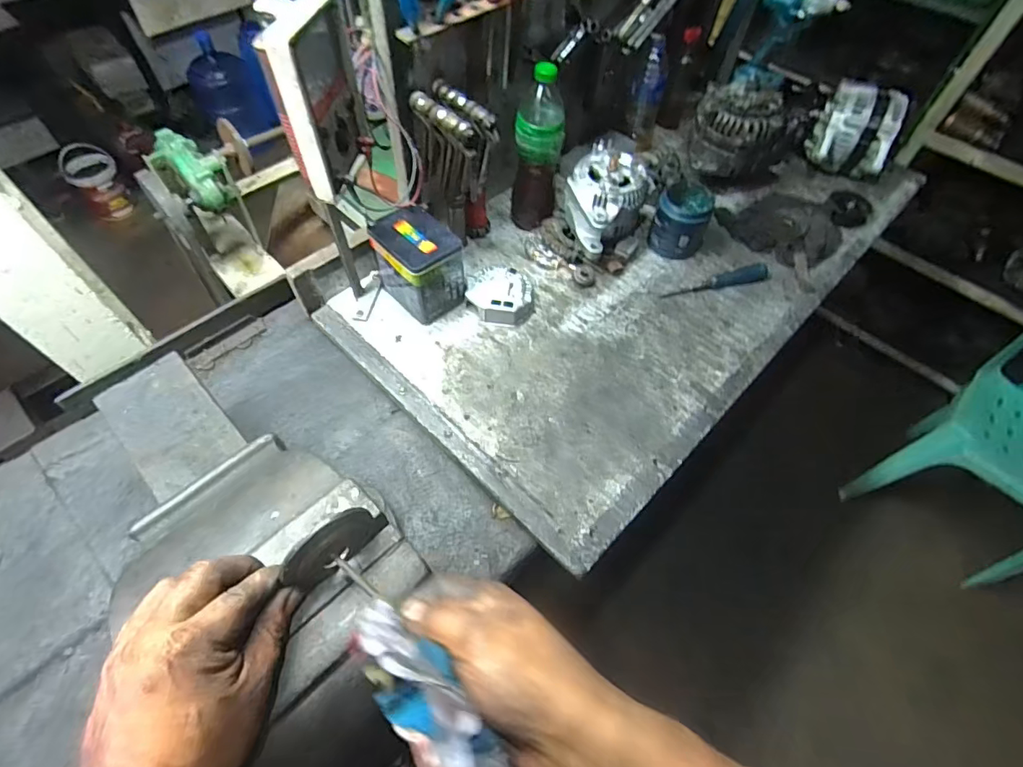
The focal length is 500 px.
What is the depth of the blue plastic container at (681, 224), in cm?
88.1
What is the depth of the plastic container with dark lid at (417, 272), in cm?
78.1
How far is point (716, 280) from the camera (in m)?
0.85
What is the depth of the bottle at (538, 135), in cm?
82.9
